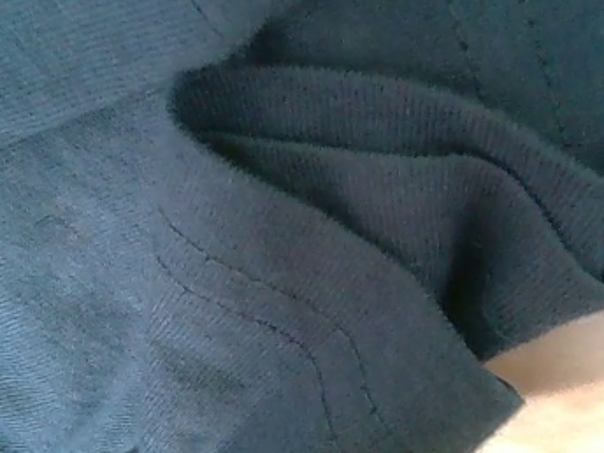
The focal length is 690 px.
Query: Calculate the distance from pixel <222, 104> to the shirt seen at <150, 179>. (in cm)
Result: Around 1.5 cm.
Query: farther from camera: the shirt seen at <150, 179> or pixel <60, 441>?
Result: Pixel <60, 441>.
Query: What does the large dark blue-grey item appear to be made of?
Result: Knitted fabric
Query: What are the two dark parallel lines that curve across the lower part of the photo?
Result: Rows of stitching
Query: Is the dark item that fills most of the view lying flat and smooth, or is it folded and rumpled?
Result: It is folded and rumpled.
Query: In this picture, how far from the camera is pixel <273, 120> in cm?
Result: Around 7.8 cm.
